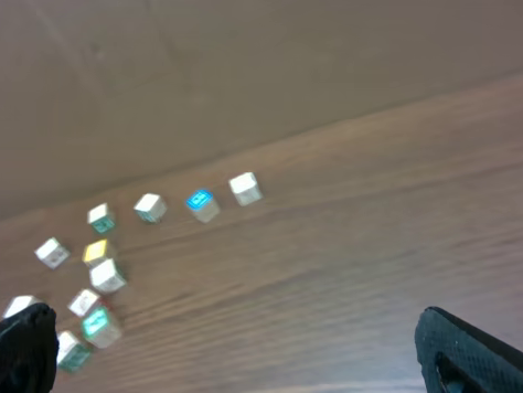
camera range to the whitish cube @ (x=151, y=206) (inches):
20.9
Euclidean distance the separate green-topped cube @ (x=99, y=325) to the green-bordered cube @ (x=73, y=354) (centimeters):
4.4
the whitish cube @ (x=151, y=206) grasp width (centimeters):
4.2
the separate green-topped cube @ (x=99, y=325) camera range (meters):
0.409
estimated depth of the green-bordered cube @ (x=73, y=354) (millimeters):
406
